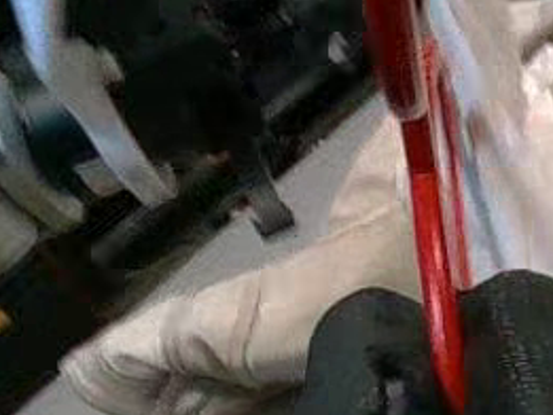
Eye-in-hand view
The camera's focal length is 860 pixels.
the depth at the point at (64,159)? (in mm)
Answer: 285
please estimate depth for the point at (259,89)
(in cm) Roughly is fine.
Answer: 29
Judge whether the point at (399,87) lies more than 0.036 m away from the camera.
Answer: Yes
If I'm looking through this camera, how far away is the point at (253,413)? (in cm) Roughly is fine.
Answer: 46
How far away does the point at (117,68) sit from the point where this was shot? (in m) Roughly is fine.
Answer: 0.27
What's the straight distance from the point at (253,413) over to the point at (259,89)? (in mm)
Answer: 228
